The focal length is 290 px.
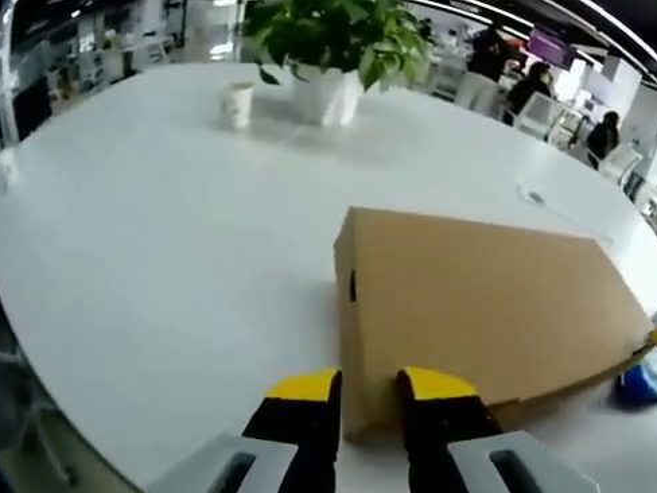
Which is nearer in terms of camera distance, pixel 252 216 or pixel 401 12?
pixel 252 216

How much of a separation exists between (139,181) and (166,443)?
1.215 ft

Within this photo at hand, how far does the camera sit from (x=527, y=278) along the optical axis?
0.163 m

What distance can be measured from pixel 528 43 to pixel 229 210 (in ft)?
11.511

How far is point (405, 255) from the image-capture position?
6.75 inches

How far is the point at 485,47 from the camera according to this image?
186.5cm

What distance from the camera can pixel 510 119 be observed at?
210.0 cm

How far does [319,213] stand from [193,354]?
0.714 feet

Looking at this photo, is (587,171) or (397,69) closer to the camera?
(397,69)

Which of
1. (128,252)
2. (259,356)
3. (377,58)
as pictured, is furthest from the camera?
(377,58)

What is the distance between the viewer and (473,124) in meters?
0.739

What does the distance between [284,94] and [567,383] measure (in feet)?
2.631

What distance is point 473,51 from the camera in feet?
6.518

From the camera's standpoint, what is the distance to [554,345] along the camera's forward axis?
0.127 m

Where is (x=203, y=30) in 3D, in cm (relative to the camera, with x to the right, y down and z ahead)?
(-267.8, -416.9, 403.3)

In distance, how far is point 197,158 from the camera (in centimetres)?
42.1

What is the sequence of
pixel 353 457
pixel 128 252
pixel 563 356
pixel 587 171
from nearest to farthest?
pixel 563 356, pixel 353 457, pixel 128 252, pixel 587 171

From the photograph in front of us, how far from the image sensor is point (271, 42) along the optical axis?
0.408m

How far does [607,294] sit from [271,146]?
0.508 meters

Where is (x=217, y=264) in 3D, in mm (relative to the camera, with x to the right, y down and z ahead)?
(-114, 18, 277)

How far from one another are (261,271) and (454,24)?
6880 millimetres

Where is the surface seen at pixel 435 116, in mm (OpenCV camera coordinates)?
(296, -376, 717)

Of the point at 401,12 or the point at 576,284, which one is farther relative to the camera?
the point at 401,12
